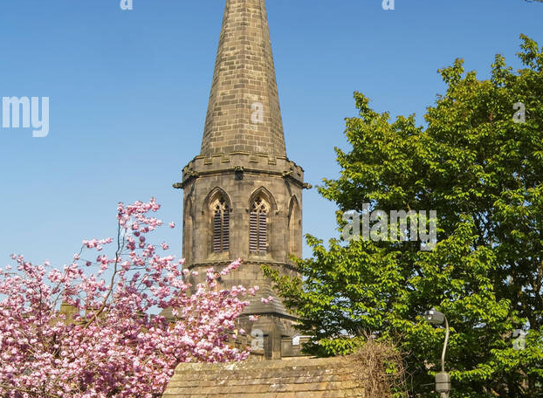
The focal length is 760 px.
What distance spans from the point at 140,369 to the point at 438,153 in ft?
33.5

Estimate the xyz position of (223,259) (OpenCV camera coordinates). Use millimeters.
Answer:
(-2579, 3342, 42522)

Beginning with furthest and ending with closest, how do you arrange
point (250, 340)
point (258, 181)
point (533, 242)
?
point (258, 181) → point (250, 340) → point (533, 242)

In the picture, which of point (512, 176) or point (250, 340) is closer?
point (512, 176)

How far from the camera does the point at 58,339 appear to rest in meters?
21.3

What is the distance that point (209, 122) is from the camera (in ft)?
147

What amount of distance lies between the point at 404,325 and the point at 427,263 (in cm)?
178

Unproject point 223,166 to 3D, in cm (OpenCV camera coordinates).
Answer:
(-253, -177, 4355)

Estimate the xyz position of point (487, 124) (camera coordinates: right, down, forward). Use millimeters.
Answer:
(6149, -2157, 21416)

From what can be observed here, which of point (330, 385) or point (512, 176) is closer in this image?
point (330, 385)

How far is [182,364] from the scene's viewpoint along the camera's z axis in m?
17.5

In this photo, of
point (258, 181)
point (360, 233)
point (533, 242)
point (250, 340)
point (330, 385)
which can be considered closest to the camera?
point (330, 385)

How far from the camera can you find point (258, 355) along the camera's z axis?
41037 mm

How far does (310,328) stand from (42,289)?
770cm

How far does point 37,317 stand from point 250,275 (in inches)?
850

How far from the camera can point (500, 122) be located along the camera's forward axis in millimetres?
21088

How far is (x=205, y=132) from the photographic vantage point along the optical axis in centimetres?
4500

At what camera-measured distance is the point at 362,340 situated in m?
20.5

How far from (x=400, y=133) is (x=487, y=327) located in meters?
7.32

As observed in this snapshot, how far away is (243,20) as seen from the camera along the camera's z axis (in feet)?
147

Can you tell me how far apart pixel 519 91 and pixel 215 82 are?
26.1 metres

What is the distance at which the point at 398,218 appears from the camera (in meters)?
22.5

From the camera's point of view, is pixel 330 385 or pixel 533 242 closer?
pixel 330 385
